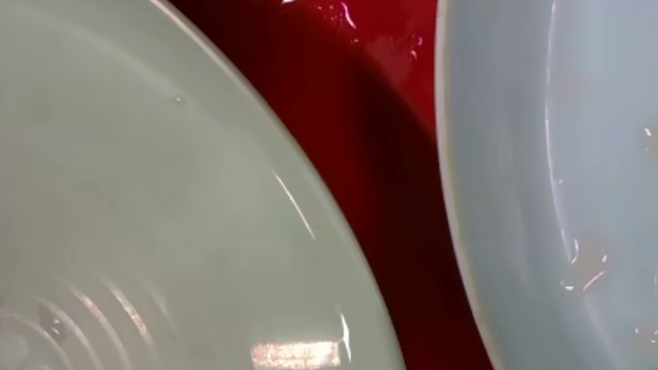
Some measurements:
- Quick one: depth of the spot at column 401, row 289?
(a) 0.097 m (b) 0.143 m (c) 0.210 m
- a
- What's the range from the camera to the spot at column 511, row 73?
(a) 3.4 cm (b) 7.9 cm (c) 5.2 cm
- b
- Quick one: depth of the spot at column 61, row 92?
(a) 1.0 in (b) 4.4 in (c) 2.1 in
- b
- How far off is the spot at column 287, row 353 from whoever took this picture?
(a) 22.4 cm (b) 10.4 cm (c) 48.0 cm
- b
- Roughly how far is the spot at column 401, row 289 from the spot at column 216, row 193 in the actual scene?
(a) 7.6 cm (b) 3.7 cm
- b
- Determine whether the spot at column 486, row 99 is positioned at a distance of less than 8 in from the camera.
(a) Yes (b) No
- a
